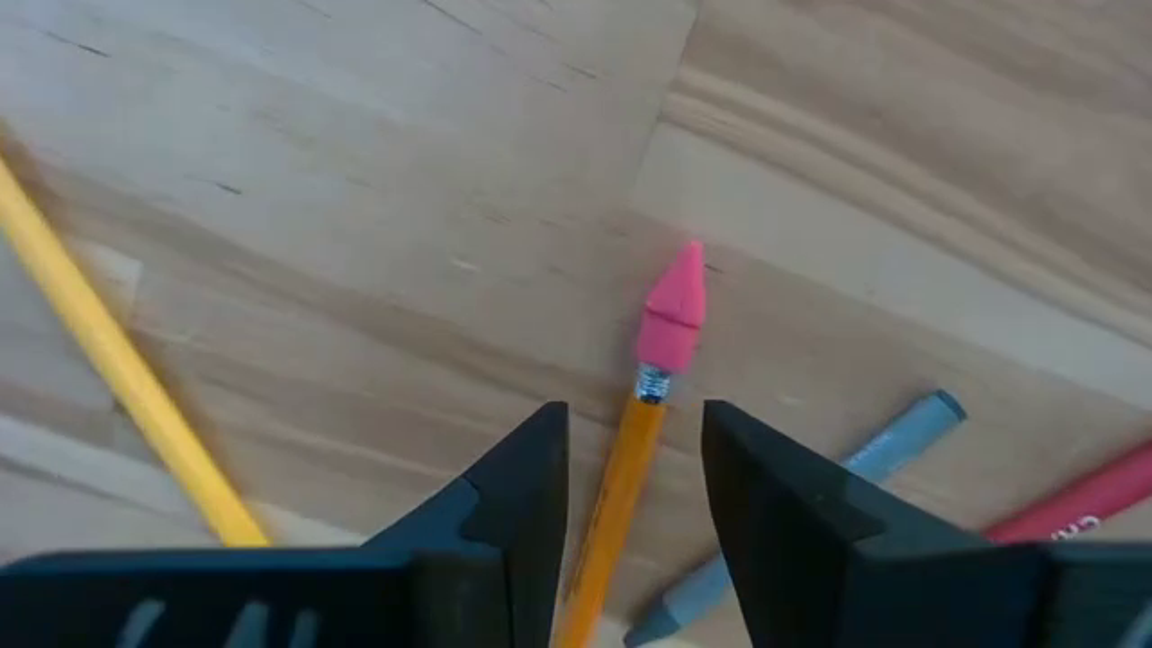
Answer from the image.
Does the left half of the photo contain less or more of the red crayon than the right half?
Less.
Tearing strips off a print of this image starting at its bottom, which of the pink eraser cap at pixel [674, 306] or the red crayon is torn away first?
The red crayon.
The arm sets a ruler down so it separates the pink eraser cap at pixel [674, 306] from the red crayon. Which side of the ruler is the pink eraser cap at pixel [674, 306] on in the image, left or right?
Left.
